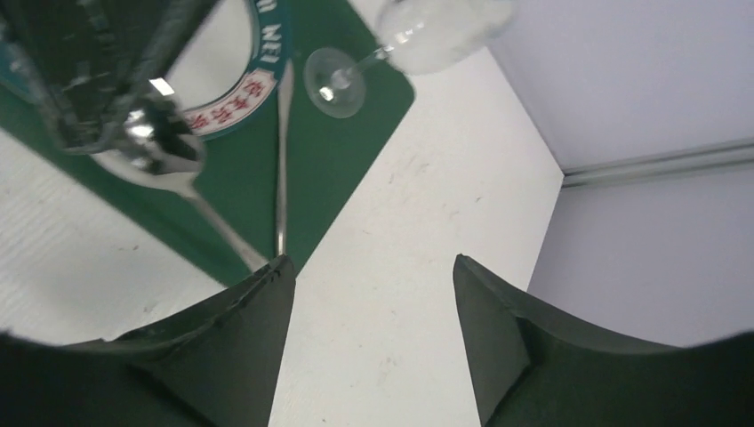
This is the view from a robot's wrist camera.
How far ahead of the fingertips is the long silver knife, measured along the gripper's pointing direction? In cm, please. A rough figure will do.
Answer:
About 22cm.
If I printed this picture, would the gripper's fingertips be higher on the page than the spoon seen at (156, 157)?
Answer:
No.
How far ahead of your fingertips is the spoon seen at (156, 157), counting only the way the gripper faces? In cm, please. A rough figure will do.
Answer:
About 2cm.
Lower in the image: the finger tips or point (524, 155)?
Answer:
The finger tips.
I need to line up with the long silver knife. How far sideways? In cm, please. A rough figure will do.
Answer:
8cm to the left.
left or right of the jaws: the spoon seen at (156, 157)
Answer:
Left.
